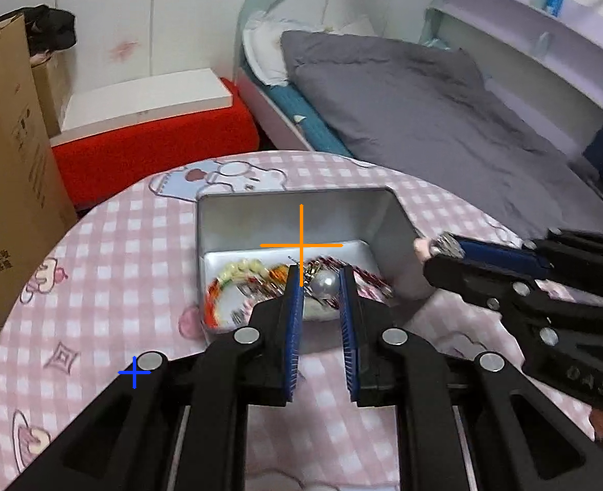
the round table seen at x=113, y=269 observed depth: 221 mm
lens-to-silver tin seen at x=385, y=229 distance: 246 mm
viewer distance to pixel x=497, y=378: 61 mm
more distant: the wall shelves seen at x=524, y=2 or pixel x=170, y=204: The wall shelves seen at x=524, y=2
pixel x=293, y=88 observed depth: 1021 mm
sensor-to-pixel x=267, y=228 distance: 238 mm
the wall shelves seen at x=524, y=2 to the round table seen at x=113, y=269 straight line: 1733 mm
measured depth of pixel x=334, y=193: 222 mm
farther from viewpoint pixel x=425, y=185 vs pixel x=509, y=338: Pixel x=425, y=185
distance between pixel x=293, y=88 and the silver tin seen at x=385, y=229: 948 mm
